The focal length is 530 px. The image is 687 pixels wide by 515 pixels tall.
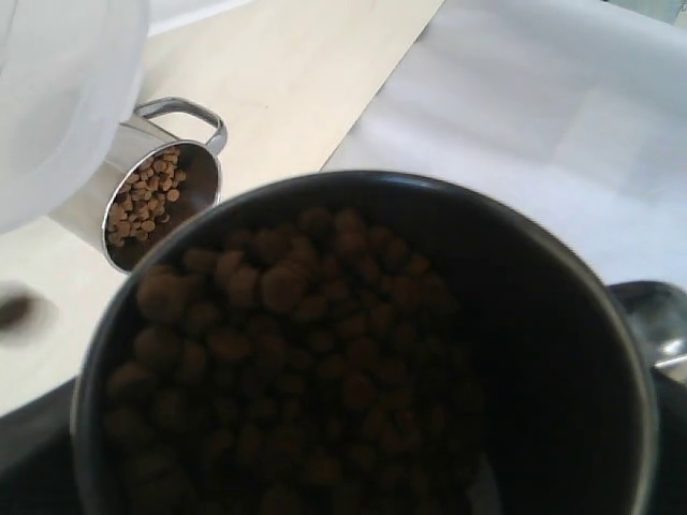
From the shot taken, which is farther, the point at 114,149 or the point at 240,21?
the point at 240,21

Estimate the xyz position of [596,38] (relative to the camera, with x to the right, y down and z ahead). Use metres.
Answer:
(0.296, -0.231, 0.623)

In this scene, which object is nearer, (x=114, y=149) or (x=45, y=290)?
(x=114, y=149)

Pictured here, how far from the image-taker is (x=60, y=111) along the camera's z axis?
0.13m

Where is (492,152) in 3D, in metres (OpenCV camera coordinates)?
(0.168, -0.094, 0.595)

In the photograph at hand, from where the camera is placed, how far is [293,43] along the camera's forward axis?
47.6 centimetres

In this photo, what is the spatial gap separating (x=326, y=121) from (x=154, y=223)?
1.004 feet

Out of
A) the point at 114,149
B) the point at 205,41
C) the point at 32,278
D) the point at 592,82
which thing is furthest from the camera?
the point at 592,82

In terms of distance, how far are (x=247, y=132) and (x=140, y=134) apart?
19.6 cm

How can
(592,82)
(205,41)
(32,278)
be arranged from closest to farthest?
(32,278) < (205,41) < (592,82)

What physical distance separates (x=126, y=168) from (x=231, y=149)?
8.07 inches

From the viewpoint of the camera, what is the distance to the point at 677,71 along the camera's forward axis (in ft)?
1.88

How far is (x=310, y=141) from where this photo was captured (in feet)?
1.92

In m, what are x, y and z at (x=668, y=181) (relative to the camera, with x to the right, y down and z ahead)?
(0.322, -0.054, 0.529)

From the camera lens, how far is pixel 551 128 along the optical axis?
0.59 meters

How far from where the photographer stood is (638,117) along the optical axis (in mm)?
563

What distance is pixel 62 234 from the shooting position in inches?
13.70

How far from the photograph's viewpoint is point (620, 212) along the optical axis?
530 mm

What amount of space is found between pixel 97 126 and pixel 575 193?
20.41 inches

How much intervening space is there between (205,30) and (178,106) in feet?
0.24

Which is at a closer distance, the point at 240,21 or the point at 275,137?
the point at 240,21

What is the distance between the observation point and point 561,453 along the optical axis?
0.09m

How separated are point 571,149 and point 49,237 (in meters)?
0.50
